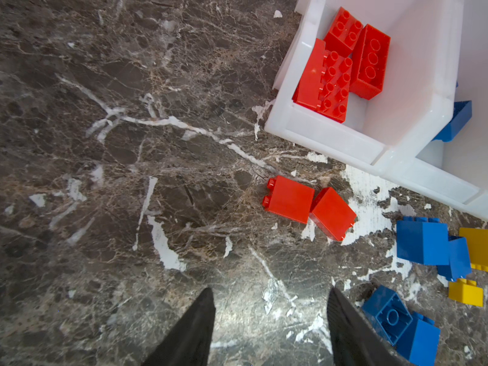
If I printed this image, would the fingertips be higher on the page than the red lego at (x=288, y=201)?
no
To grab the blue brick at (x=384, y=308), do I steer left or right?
right
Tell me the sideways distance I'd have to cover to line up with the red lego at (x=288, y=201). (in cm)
right: 1.8 cm
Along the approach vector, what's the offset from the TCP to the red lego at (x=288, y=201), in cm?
approximately 9.7 cm
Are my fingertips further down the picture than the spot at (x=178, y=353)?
no
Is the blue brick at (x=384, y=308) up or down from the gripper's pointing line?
down
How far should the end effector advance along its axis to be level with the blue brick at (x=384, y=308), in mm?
approximately 64 mm
